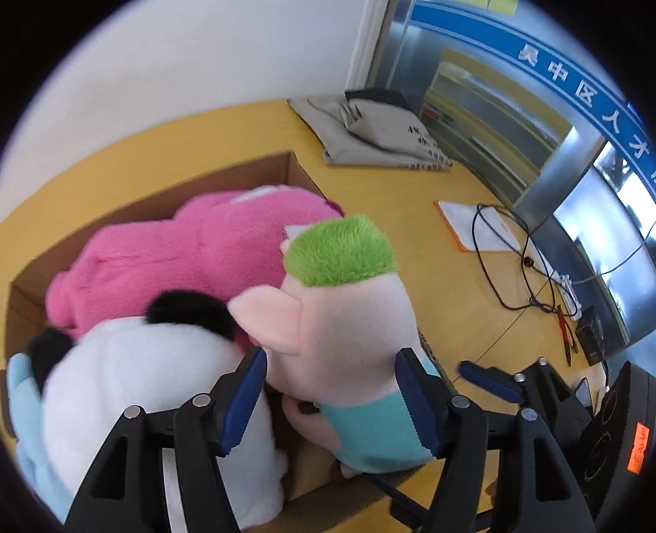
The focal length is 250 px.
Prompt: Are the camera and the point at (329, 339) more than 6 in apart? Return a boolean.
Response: False

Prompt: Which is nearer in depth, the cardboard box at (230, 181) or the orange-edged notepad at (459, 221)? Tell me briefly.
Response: Going with the cardboard box.

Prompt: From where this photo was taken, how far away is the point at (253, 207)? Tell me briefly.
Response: Roughly 6.9 in from the viewpoint.

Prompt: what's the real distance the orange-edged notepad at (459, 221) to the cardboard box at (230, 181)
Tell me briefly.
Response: Roughly 14.6 in in a straight line.

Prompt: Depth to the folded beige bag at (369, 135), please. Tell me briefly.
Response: It's about 16.8 in away.

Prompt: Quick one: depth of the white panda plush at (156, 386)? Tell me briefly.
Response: Close to 3.2 in.

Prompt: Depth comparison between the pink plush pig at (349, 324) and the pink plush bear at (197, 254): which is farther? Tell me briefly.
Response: The pink plush bear, I'd say.

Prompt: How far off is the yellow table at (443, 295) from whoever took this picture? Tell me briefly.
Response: The depth is 12.4 in.

